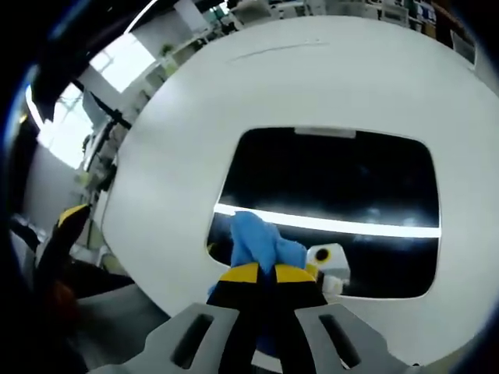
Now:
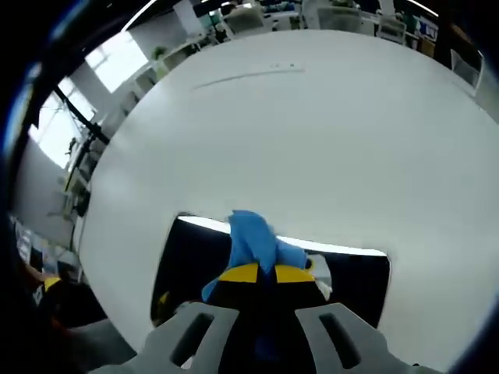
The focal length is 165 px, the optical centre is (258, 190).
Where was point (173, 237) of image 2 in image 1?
[237, 149]
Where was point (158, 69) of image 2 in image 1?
[168, 66]
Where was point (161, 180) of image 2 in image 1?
[212, 119]
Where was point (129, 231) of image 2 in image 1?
[175, 168]
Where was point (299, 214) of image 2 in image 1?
[348, 117]
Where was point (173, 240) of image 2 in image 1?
[237, 152]
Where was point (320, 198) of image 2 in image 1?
[360, 108]
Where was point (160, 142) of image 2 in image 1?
[202, 98]
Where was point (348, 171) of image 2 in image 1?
[374, 95]
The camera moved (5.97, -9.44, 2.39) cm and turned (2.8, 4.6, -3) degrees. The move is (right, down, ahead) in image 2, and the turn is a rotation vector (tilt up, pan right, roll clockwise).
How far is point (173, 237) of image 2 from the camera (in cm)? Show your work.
Same point in image 1: (237, 149)
Lens distortion: too large to triangulate
Estimated depth ≈ 16.6 cm
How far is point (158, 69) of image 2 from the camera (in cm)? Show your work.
Same point in image 1: (168, 66)
Lens distortion: too large to triangulate
Estimated depth ≈ 230.3 cm
